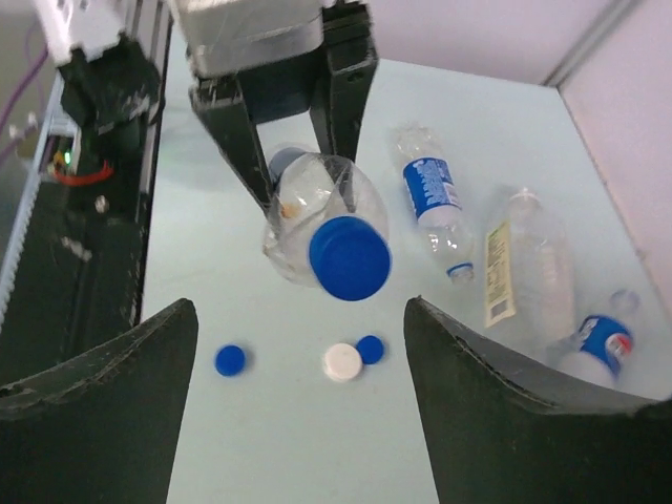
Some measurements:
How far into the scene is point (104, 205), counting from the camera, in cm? Around 48 cm.
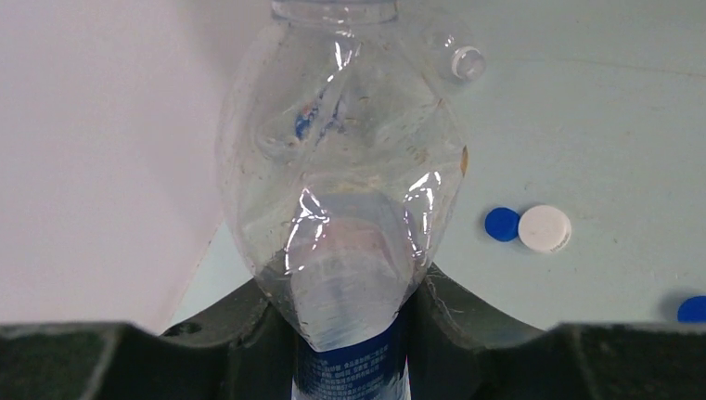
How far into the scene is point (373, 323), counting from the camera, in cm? Around 10 cm.
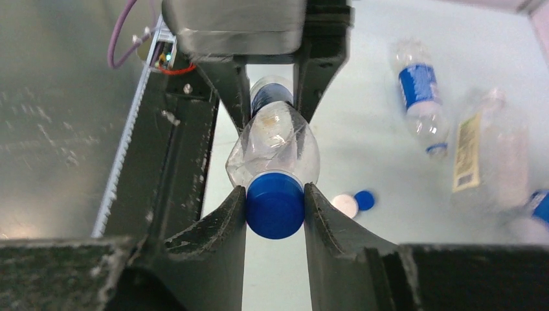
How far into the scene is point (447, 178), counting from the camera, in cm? Around 47 cm.
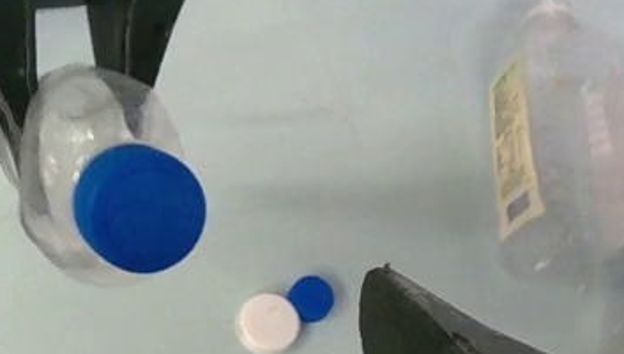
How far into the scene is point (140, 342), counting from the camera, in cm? Around 48 cm.
